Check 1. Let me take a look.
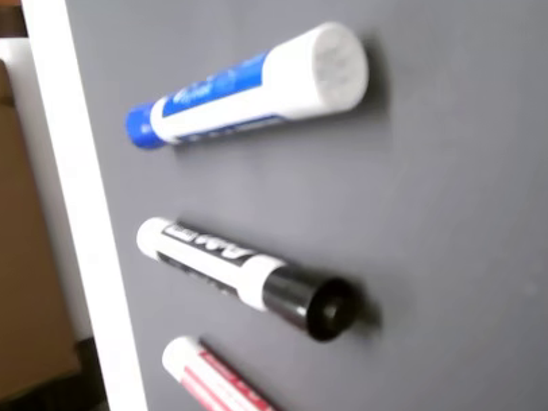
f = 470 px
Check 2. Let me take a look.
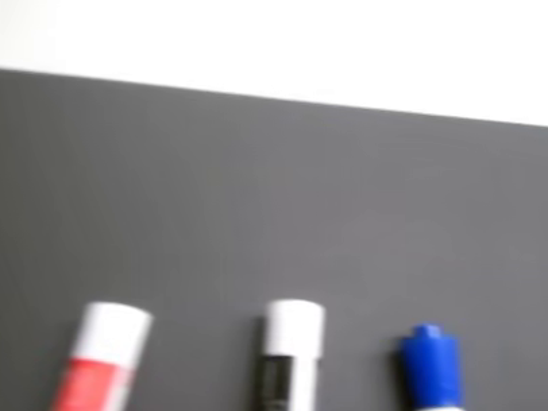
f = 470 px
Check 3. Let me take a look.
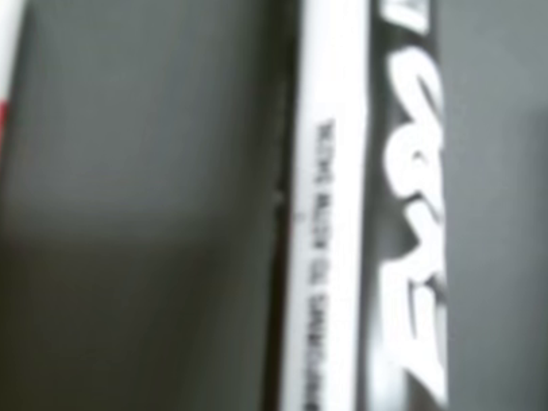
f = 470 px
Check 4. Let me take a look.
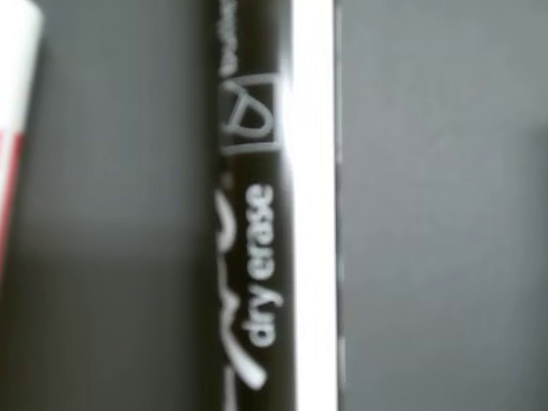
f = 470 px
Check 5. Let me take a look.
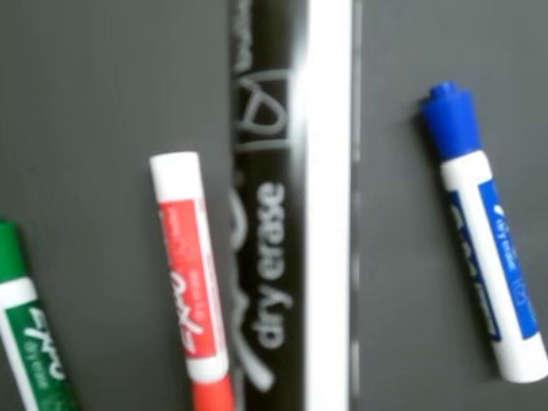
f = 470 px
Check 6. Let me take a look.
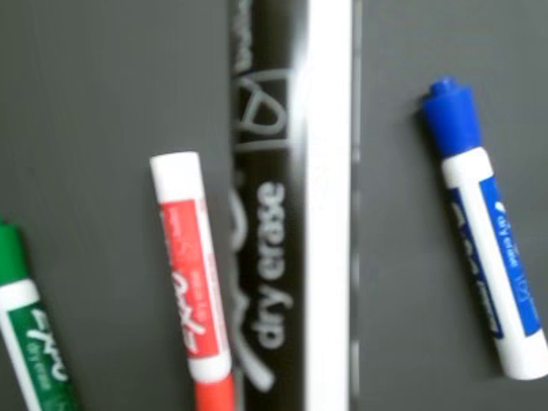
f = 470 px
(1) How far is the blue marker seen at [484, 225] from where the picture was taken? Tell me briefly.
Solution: Roughly 17.4 cm from the viewpoint.
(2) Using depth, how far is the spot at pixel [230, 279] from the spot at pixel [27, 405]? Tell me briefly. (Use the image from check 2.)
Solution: roughly 7.7 cm
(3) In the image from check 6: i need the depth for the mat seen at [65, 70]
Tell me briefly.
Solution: Around 20.2 cm.
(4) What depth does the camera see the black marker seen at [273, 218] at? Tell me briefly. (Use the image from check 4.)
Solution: 6.1 cm, roughly.
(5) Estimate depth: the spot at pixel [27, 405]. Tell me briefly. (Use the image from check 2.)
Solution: Somewhere near 15.0 cm.
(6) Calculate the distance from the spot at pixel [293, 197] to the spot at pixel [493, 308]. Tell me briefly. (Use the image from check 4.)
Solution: About 4.7 cm, straight-line.
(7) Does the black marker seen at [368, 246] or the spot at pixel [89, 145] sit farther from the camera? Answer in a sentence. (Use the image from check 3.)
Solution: I'd go with the spot at pixel [89, 145].
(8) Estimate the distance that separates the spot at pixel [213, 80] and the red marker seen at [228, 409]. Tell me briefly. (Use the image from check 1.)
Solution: About 11.1 cm, straight-line.
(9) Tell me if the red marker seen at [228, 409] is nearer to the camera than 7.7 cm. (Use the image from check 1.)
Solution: no
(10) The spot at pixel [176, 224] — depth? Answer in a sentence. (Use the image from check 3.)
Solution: It's roughly 7.8 cm from the lens.
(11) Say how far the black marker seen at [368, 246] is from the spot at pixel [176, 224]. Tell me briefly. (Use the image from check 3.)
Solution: About 4.2 cm apart.
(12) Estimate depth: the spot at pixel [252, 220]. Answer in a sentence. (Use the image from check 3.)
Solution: That's 7.9 cm.
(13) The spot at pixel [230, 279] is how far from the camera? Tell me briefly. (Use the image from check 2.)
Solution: Close to 17.7 cm.
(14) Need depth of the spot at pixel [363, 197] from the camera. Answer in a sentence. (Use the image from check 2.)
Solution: The depth is 20.1 cm.
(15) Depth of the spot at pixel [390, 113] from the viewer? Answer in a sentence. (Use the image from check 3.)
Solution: The depth is 4.9 cm.
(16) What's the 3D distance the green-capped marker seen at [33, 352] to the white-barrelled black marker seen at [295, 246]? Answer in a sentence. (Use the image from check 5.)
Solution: It's about 17.8 cm.
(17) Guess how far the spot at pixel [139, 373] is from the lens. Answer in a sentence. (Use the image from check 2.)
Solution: Its depth is about 15.8 cm.
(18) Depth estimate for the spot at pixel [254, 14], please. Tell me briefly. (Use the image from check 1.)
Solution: Maybe 13.4 cm.
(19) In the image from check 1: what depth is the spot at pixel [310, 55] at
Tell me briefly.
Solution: 10.0 cm from the camera.
